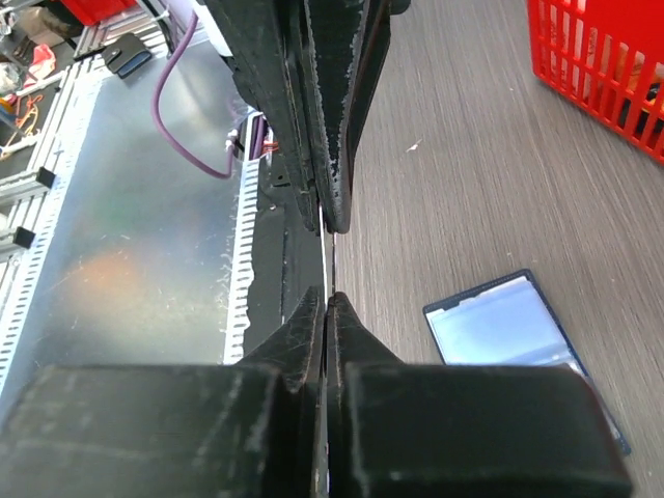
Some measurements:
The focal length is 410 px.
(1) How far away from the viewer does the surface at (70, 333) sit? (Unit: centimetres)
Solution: Roughly 52.9 cm.
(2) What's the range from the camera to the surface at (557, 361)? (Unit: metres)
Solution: Roughly 0.325 m.
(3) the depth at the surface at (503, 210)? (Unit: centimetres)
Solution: Roughly 40.0 cm.
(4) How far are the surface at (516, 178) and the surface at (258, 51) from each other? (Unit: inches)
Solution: Roughly 14.5 in.
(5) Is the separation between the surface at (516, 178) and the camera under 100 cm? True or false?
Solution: True.
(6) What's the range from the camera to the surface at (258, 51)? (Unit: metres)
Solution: Roughly 0.101 m.
